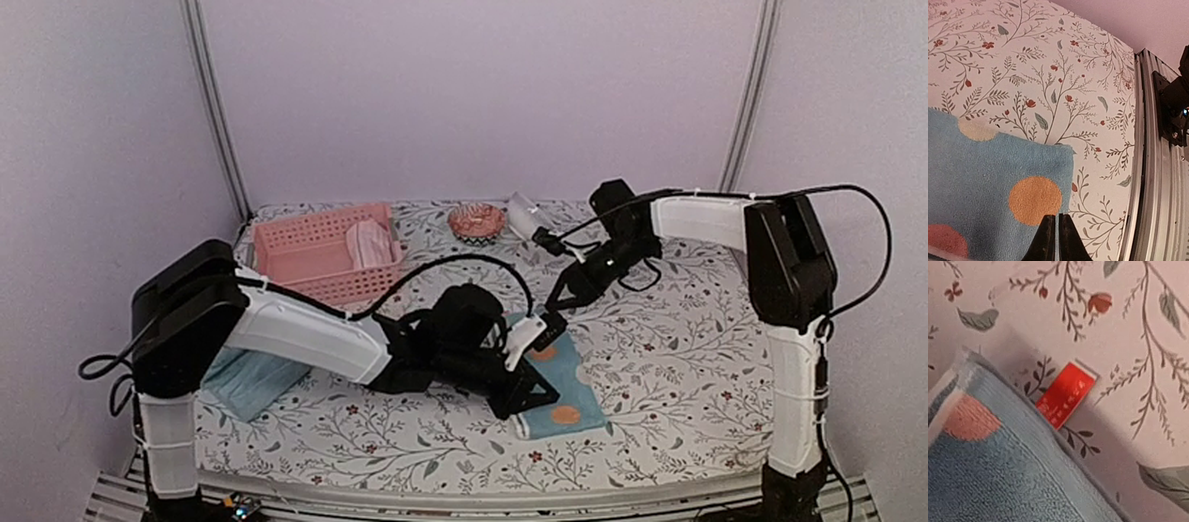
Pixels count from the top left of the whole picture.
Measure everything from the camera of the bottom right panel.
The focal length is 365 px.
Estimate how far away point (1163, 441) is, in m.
0.14
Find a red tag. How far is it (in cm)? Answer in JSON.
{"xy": [1066, 395], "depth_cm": 16.2}
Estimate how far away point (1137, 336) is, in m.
0.15
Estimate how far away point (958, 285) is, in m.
0.20
